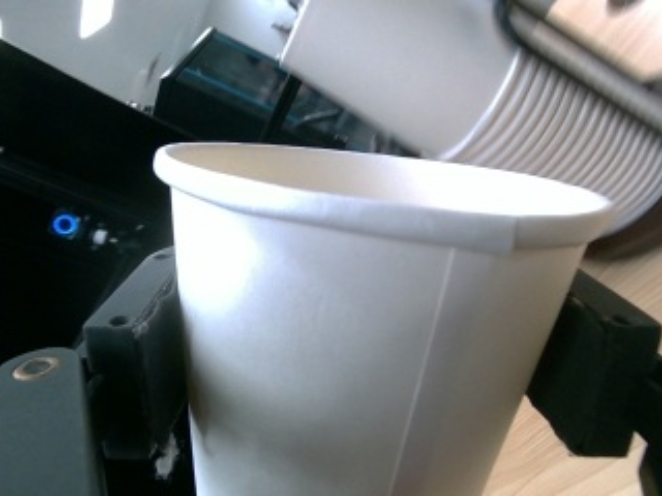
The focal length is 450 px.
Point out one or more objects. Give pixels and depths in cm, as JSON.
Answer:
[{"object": "white paper cup", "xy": [360, 331], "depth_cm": 5.7}]

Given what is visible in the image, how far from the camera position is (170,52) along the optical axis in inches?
161.01

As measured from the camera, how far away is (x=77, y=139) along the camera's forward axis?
4.215 feet

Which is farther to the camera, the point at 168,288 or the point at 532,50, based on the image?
the point at 532,50

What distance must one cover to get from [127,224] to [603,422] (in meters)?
1.466

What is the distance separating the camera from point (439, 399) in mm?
62

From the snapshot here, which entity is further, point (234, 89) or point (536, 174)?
point (234, 89)

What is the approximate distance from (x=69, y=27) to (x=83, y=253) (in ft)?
8.827

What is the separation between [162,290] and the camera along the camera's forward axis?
0.077m

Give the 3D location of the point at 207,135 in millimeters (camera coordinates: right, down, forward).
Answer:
(-393, -359, 1415)

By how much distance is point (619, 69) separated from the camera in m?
0.218

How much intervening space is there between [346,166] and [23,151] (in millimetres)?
1528

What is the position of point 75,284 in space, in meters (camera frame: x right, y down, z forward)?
(-0.773, 0.110, 1.322)

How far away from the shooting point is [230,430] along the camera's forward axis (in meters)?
0.072

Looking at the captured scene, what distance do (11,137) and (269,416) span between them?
1576mm

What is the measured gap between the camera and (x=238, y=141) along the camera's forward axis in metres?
1.419

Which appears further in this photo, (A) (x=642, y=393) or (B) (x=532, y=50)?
(B) (x=532, y=50)

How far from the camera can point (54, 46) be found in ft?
10.187
